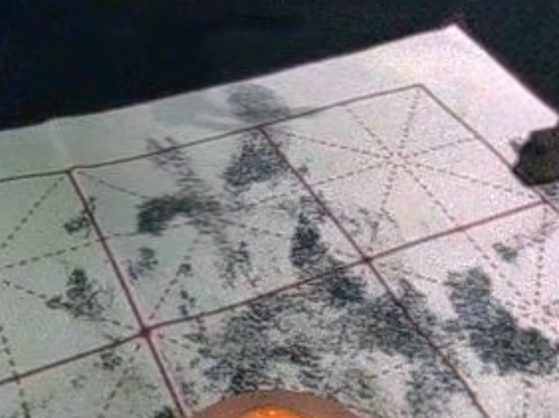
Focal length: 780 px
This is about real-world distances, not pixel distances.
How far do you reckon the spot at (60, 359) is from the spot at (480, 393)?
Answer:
153 mm
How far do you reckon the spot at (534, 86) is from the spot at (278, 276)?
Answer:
203 mm
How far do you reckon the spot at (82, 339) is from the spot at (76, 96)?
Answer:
154 mm
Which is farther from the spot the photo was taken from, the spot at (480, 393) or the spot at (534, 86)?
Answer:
the spot at (534, 86)
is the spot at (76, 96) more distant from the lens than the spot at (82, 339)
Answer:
yes
